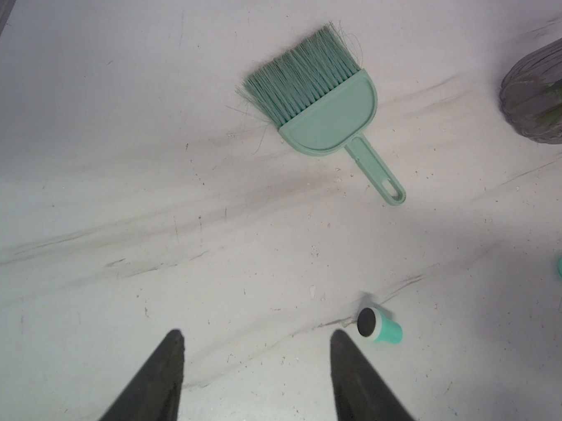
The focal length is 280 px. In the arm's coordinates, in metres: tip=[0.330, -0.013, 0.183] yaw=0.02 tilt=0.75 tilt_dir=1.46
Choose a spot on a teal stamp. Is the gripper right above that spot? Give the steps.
Teal stamp: at (379, 328)
Spot straight below the gripper: (239, 301)
Error right in the picture ≈ 0.119 m
Error up in the picture ≈ -0.020 m
Picture right, in the arm's axes = (cos(yaw), sin(yaw)) = (cos(0.02), sin(0.02)) = (1.000, 0.020)
Picture up, in the arm's axes = (-sin(yaw), cos(yaw)) = (-0.020, 1.000)
Move = error right × picture right + error up × picture up = 0.119 × (1.000, 0.020) + (-0.020) × (-0.020, 1.000) = (0.119, -0.018) m
New position = tip + move = (0.330, -0.013) + (0.119, -0.018) = (0.449, -0.031) m
Length of the move = √(0.119² + (-0.018)²) = 0.120 m
Lined up (within 0.02 m)? 0.120 ≥ 0.02, so no
